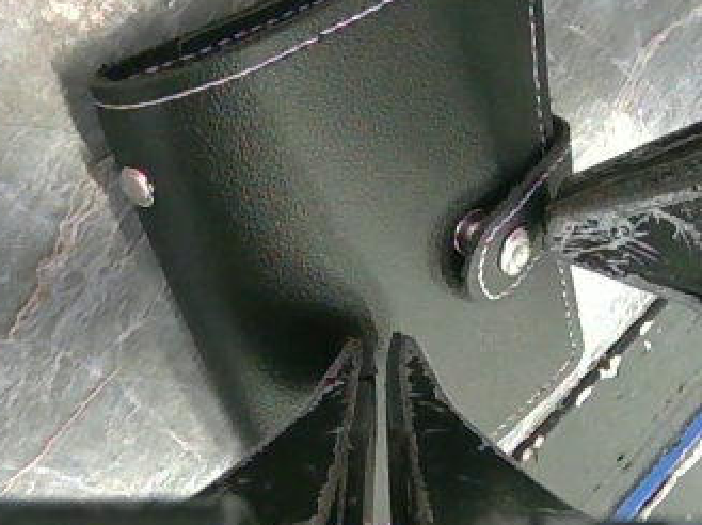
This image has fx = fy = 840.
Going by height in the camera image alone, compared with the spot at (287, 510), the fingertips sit higher.
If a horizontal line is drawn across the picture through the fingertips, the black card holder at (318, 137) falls above it.
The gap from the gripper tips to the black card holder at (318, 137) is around 0.043 m.
